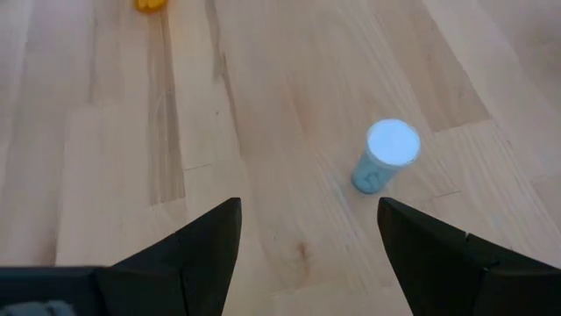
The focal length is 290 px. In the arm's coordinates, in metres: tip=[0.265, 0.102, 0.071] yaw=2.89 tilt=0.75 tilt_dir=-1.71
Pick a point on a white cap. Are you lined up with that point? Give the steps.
White cap: at (392, 139)
Spot straight below the gripper: (312, 235)
Offset right in the image ≈ 0.043 m
Offset up in the image ≈ 0.039 m
Image right, in the arm's axes = (cos(yaw), sin(yaw)) = (cos(2.89), sin(2.89)) = (-0.969, 0.249)
Image up, in the arm's axes = (-sin(yaw), cos(yaw)) = (-0.249, -0.969)
Move = offset right × image right + offset up × image up = 0.043 × (-0.969, 0.249) + 0.039 × (-0.249, -0.969) = (-0.051, -0.027) m
Target = tip + move = (0.265, 0.102) + (-0.051, -0.027) = (0.214, 0.075) m
Distance to move = √((-0.051)² + (-0.027)²) = 0.058 m
Lined up (within 0.02 m)? 0.058 ≥ 0.02, so no
